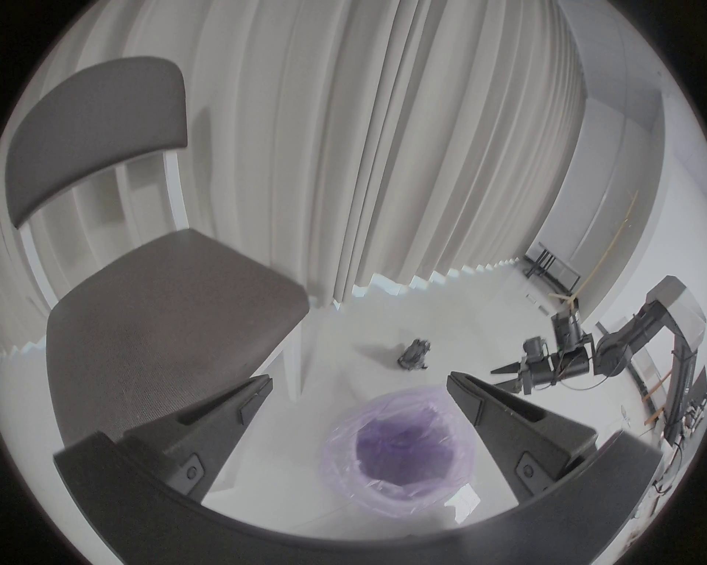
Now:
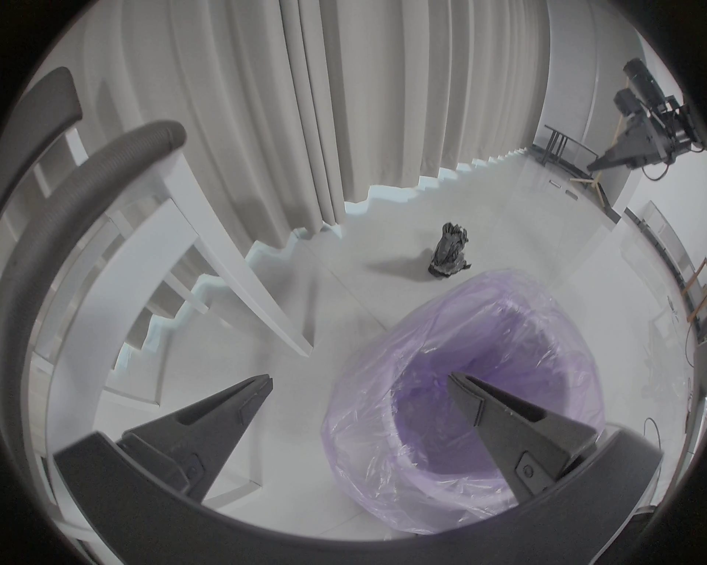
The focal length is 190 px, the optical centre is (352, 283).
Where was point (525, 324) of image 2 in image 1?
[437, 419]
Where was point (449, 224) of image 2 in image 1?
[418, 340]
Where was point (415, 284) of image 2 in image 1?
[384, 370]
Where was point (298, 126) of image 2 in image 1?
[339, 234]
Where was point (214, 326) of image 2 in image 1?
hidden
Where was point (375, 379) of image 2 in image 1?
[353, 426]
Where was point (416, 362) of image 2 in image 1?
[372, 424]
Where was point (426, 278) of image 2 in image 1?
[394, 367]
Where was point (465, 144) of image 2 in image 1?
[460, 255]
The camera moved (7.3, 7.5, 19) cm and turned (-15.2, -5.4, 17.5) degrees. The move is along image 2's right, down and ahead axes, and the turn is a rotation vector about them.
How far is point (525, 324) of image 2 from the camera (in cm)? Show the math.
Same point in image 1: (437, 419)
Lens distortion: too large to triangulate
Estimated depth ≈ 18.3 cm
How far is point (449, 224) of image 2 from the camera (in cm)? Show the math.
Same point in image 1: (418, 340)
Lens distortion: too large to triangulate
Estimated depth ≈ 37.2 cm
